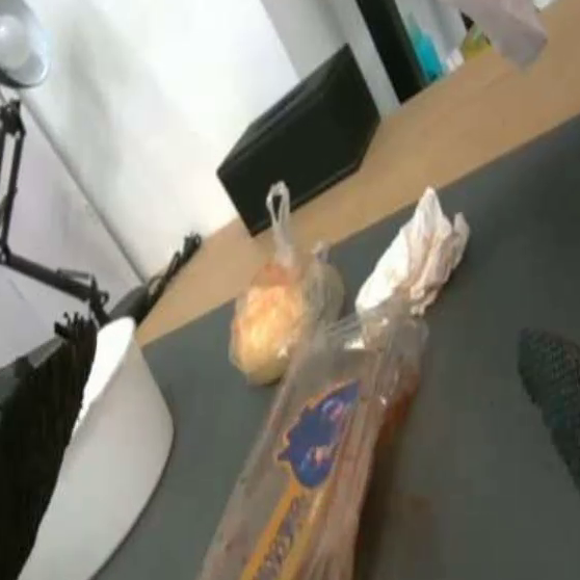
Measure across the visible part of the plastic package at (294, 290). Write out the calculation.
Actual size: about 8.0 cm
Opposite edges: (253, 278), (341, 304)
Size in the image = sqrt((341 - 253)^2 + (304 - 278)^2) = 92 px
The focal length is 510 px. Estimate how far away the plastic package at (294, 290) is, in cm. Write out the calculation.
Distance from the camera = focal length * actual size / size in the image = 510 * 8.0 / 92 = 44.3 cm
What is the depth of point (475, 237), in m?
0.38
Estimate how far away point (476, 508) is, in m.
0.25
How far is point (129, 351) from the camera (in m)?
0.46
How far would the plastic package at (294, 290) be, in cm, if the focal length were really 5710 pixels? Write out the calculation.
Distance from the camera = focal length * actual size / size in the image = 5710 * 8.0 / 92 = 496.5 cm
